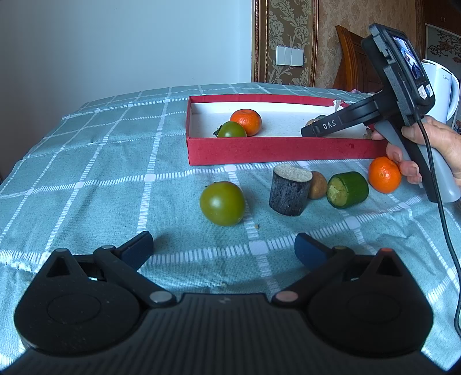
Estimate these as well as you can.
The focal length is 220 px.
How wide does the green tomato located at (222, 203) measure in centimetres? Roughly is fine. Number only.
3
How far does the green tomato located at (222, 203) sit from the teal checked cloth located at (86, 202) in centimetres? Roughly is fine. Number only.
15
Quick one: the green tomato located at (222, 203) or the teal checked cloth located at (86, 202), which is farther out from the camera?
teal checked cloth
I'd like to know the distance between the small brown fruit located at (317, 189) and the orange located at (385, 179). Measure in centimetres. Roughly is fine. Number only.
9
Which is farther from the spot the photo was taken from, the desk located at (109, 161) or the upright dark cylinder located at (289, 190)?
desk
